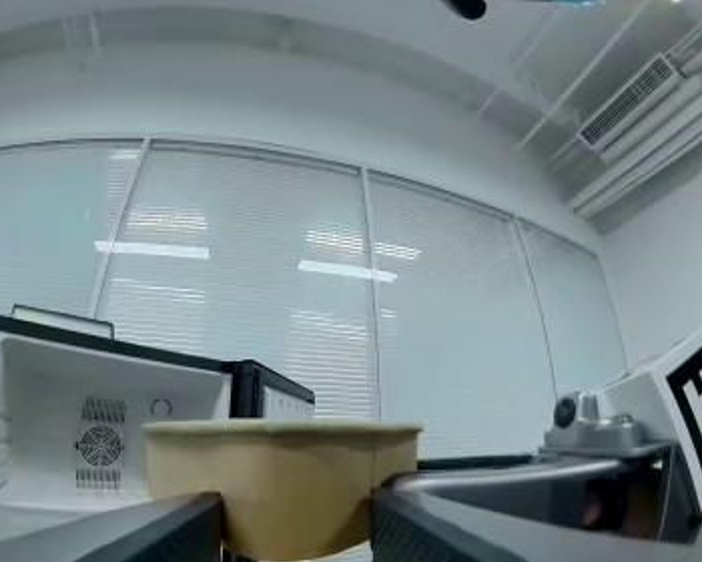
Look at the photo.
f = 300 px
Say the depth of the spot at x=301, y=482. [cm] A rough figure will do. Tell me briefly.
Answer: Measured from the camera, the spot at x=301, y=482 is 8 cm away.
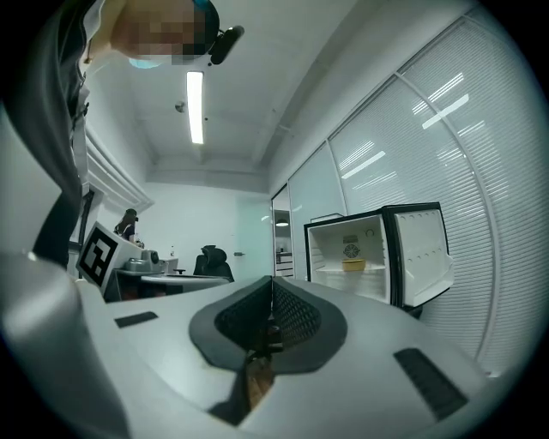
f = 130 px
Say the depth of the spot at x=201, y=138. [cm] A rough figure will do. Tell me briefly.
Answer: Measured from the camera, the spot at x=201, y=138 is 177 cm away.
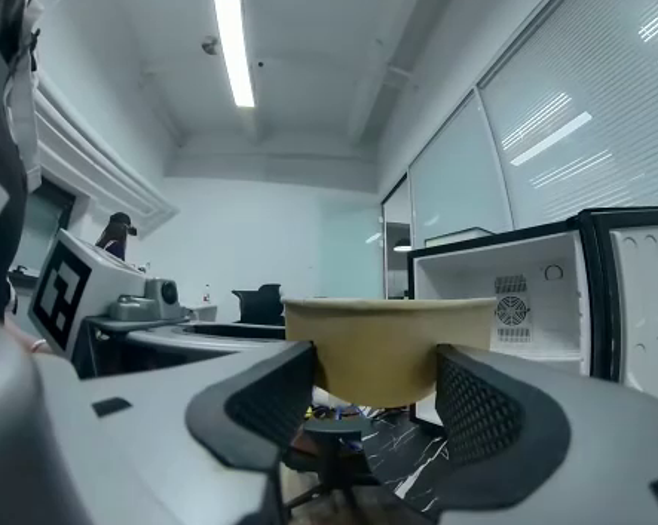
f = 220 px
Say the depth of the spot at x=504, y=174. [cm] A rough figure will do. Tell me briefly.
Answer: Measured from the camera, the spot at x=504, y=174 is 86 cm away.
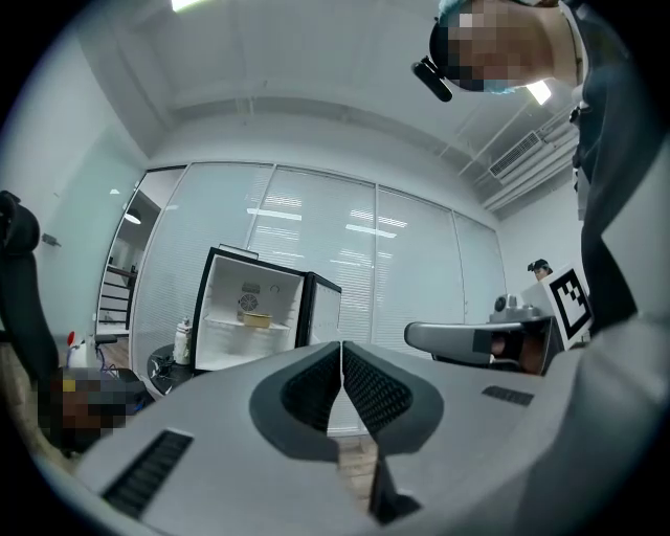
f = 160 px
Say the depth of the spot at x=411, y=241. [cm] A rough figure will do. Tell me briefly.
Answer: Measured from the camera, the spot at x=411, y=241 is 149 cm away.
